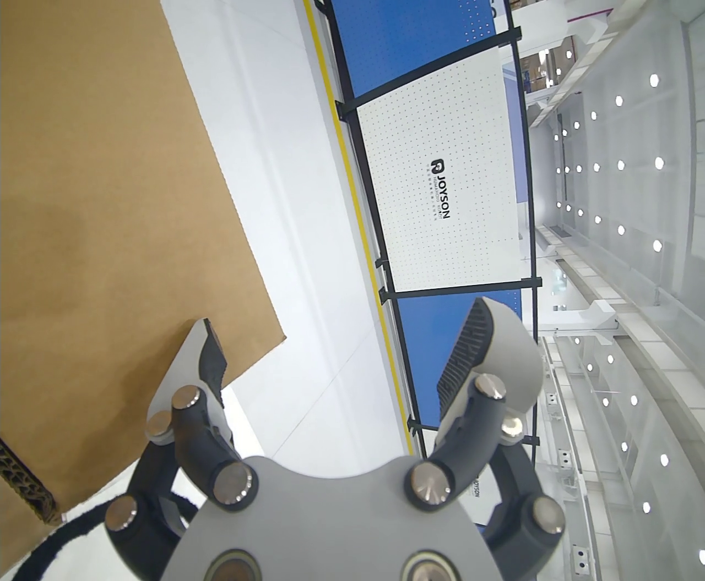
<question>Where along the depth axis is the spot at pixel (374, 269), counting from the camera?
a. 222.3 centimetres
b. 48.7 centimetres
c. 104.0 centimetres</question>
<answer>a.</answer>
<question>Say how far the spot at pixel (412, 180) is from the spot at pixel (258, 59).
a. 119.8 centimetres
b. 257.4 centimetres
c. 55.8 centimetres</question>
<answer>a.</answer>
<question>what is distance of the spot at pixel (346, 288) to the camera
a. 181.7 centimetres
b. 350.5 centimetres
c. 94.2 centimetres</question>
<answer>a.</answer>
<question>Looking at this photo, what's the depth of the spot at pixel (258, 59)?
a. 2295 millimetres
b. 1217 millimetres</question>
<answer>b.</answer>
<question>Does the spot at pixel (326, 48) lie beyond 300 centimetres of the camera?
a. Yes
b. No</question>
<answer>b.</answer>
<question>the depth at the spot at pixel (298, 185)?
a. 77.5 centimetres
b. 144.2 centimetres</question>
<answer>b.</answer>
